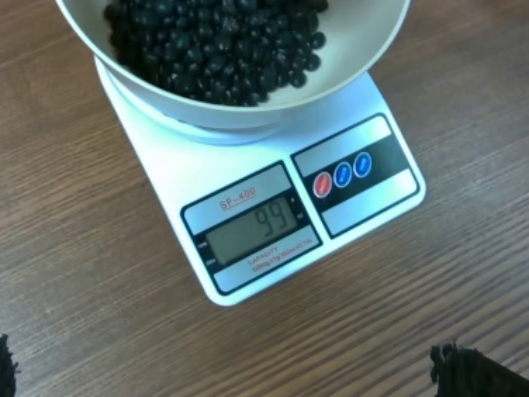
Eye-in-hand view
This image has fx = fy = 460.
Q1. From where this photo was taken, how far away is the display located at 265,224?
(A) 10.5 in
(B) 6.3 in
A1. A

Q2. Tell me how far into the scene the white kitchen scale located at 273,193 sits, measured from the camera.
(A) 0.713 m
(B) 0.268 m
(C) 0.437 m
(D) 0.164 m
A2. B

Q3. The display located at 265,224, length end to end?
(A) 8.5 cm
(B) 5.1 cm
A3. B

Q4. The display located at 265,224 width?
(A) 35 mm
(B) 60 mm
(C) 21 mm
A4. C

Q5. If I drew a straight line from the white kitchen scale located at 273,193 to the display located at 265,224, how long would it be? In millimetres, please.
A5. 19 mm.

